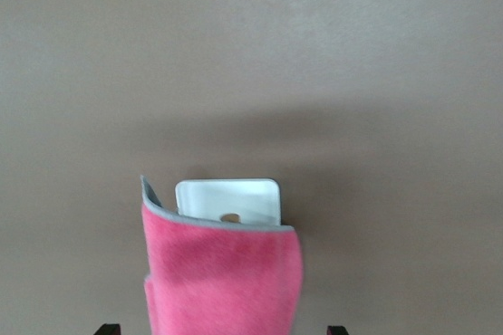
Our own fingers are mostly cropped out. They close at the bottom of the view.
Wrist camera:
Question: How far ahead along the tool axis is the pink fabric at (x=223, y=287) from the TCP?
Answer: 84 millimetres

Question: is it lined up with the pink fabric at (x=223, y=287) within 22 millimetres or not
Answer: yes

